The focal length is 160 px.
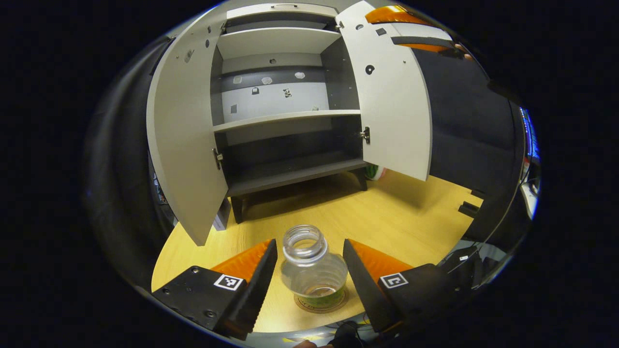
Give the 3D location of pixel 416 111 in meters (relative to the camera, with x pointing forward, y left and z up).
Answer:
(0.260, -0.245, 0.168)

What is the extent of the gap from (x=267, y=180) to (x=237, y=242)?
0.743ft

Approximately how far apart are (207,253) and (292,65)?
2.934 feet

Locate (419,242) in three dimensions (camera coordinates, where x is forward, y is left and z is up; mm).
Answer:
(266, -264, -179)

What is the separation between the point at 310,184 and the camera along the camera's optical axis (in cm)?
64.2

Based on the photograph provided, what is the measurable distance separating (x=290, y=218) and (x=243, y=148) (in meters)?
0.38

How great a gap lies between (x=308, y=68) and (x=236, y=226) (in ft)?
2.70

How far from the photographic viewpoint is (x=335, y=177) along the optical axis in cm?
68.1

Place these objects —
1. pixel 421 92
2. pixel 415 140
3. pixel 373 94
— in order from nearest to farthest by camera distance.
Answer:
pixel 421 92
pixel 415 140
pixel 373 94

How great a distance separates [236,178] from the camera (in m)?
0.48

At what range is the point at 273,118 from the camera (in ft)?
1.24

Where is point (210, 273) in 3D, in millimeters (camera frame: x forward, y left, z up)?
(63, 62, -69)

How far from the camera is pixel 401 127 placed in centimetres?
32.0

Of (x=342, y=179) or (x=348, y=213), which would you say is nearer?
(x=348, y=213)

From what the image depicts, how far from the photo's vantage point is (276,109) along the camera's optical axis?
61.3 cm

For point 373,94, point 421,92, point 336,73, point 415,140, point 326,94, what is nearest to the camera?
point 421,92

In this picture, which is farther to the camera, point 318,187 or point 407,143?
point 318,187

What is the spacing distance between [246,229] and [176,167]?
1.031 feet

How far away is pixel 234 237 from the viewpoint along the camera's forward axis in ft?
1.21

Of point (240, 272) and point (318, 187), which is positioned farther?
point (318, 187)

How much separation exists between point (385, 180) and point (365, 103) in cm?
36.6

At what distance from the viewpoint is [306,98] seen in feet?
2.09

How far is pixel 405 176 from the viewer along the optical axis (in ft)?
1.99
